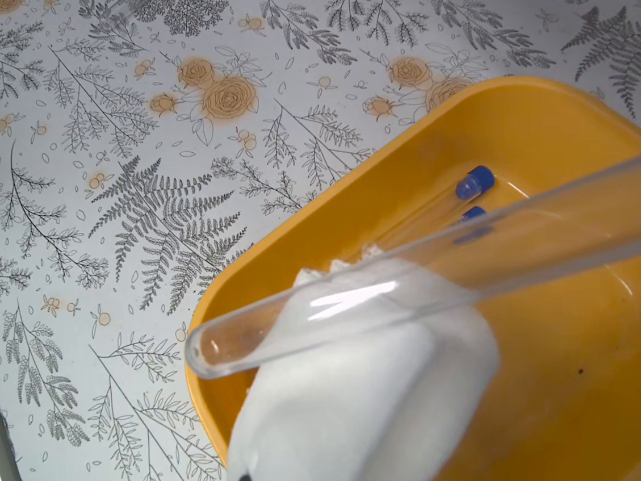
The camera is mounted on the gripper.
In terms of distance to the camera, which is greater: the yellow tray at 594,465 or point 306,7?
=> point 306,7
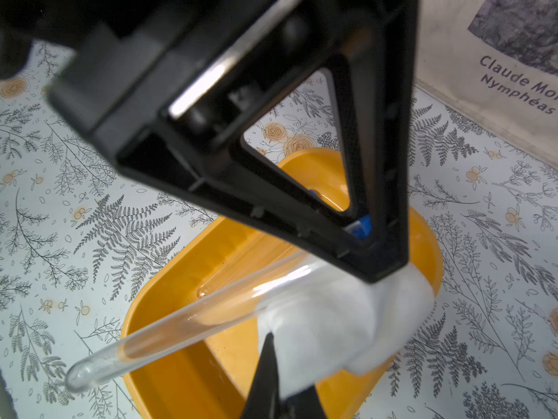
In terms of distance to the camera, which is greater: point 443,334 or point 157,400?
=> point 443,334
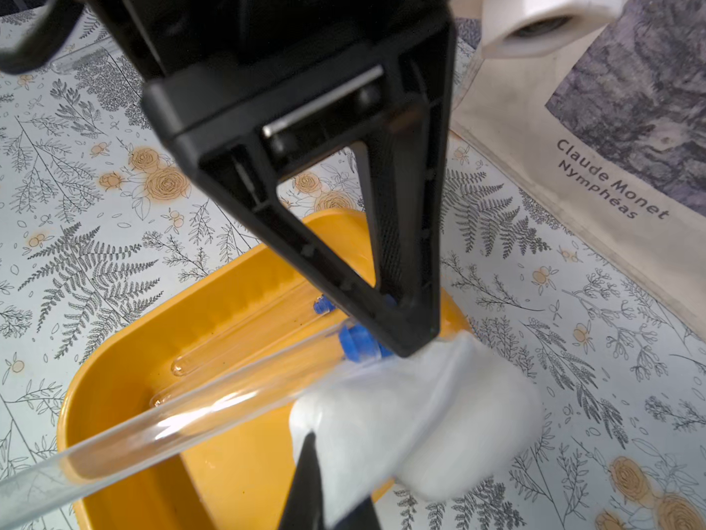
In terms of distance to the camera, which is greater: point 219,521 or point 595,49?
=> point 595,49
